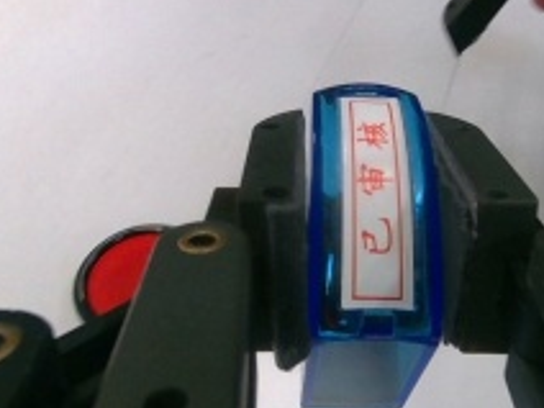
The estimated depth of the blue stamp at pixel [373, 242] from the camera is 9.6 cm.
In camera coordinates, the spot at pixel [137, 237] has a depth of 30.0 cm.
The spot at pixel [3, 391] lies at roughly 5.7 cm from the camera.
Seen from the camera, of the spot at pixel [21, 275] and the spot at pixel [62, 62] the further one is the spot at pixel [62, 62].
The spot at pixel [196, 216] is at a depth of 32.4 cm.
